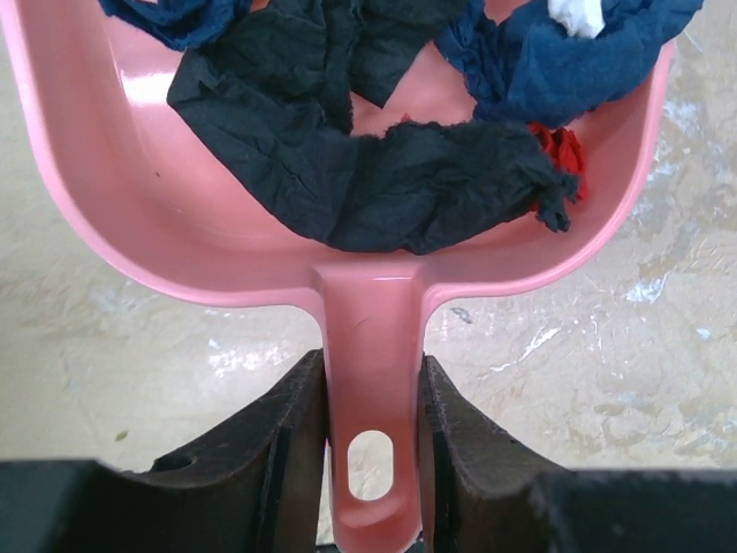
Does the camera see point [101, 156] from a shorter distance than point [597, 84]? No
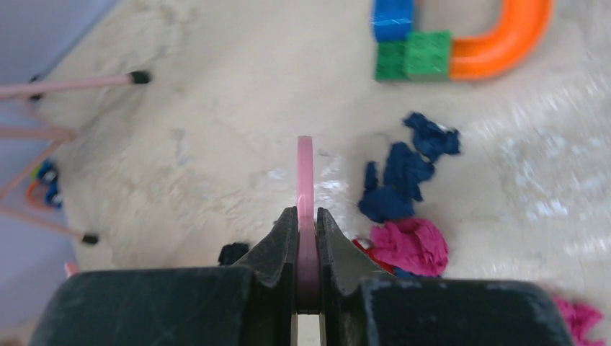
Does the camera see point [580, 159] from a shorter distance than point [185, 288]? No
